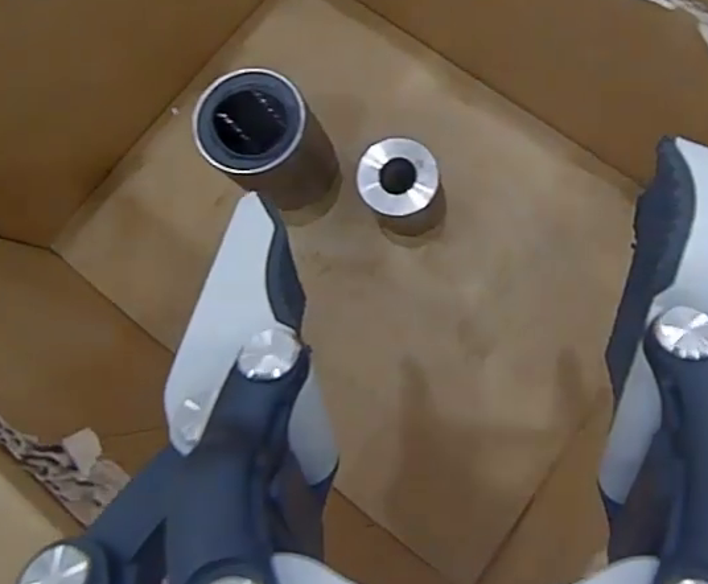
[request] How much distance separates the camera from the surface at x=23, y=216? Reply in plain English.
[reply] Somewhere near 35.1 centimetres.
[request] Does the camera see the surface at x=408, y=179 at a greater distance than the surface at x=225, y=197? Yes or no?
[reply] no
[request] Checking: how far is the surface at x=399, y=109 from the surface at x=534, y=147? Reply in plain English.
[reply] Just about 7.9 centimetres.
[request] Say the depth of the surface at x=148, y=539. Reply in plain English.
[reply] 8.8 centimetres, roughly.
[request] Could you tell me how far apart the surface at x=408, y=179 and the surface at x=225, y=197 really are? Reply in plain English.
[reply] Around 11.2 centimetres, point to point.
[request] How far is the surface at x=23, y=216 located from the surface at x=87, y=37? Reply in plain English.
[reply] Somewhere around 10.1 centimetres.
